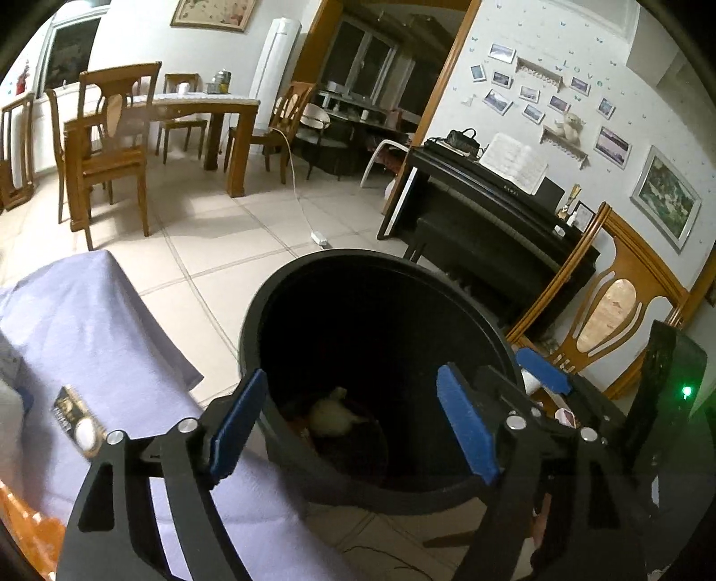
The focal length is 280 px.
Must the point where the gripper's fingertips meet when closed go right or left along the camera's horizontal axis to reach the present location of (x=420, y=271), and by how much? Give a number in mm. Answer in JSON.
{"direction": "right", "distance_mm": 84}

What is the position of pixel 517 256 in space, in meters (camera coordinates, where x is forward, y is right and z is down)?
(1.493, 1.045, -0.262)

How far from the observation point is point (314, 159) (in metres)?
2.678

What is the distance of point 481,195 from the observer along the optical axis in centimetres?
138.4

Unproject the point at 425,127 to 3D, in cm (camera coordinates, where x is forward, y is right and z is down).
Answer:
(190.4, 61.0, -141.9)

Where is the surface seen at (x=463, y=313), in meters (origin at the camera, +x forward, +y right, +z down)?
(0.322, 0.139, 0.019)

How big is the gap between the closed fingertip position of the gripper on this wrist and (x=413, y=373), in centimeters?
25.4

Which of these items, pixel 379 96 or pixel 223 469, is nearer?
pixel 223 469

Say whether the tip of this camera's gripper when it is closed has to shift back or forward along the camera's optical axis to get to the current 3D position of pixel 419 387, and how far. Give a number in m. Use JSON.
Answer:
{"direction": "forward", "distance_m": 0.221}

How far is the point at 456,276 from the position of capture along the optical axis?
73.33 inches

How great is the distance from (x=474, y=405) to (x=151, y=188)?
8.051 ft

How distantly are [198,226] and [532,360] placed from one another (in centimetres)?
176.9

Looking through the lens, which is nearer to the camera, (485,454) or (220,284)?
(485,454)

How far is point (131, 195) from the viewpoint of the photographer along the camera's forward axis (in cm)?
150.4

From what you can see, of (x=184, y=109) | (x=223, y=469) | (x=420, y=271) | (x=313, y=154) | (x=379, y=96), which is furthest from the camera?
(x=379, y=96)

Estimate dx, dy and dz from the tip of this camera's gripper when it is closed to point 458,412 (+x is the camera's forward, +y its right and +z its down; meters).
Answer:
(-0.042, 0.039, 0.006)

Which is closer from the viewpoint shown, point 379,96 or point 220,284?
point 220,284

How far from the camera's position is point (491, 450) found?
2.51 inches

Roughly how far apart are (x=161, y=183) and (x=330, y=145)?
1704 mm

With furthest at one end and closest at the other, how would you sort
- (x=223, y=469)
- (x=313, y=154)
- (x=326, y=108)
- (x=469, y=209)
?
(x=326, y=108), (x=313, y=154), (x=469, y=209), (x=223, y=469)

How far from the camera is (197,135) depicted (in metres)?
2.424

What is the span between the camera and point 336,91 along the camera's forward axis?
3172mm

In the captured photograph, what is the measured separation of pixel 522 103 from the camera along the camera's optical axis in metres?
1.305

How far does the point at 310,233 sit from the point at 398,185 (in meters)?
0.750

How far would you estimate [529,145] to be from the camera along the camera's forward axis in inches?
55.09

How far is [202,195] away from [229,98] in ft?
2.519

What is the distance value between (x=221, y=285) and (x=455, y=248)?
115.1 cm
